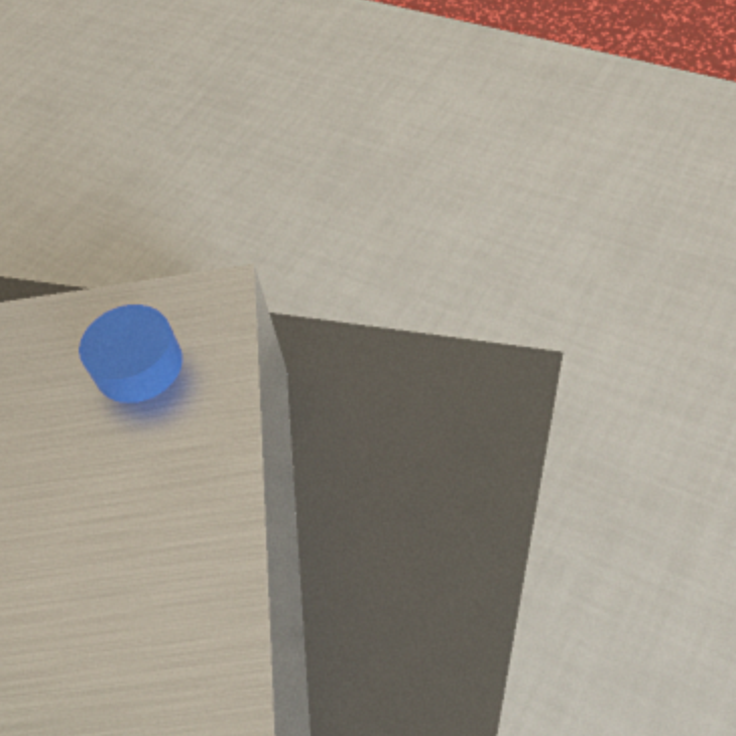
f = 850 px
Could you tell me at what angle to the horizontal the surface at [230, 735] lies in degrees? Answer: 0 deg
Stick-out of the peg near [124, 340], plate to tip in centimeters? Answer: 1 centimeter
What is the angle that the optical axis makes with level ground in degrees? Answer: 53 deg
